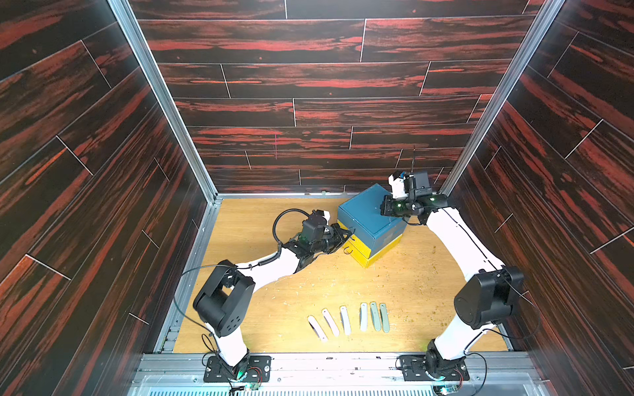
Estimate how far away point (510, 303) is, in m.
0.475
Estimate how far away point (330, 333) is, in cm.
82.2
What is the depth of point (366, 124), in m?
0.950
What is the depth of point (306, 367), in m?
0.769
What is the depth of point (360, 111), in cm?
90.3
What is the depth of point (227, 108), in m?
0.903
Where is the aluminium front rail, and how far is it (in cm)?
(513, 373), 74.8 cm
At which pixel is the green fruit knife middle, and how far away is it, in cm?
(374, 312), 85.9 cm
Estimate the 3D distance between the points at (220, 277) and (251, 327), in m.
0.437
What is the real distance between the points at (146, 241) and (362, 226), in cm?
72.5
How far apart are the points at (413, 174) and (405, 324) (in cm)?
52.8
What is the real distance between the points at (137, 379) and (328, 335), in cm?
60.5
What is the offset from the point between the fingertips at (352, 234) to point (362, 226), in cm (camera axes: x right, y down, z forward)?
3.2, -2.8, -2.6
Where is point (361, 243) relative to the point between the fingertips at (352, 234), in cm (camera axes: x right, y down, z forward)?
3.6, 3.4, 2.3
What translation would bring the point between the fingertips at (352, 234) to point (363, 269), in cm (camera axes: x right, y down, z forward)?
6.2, 14.7, 11.6
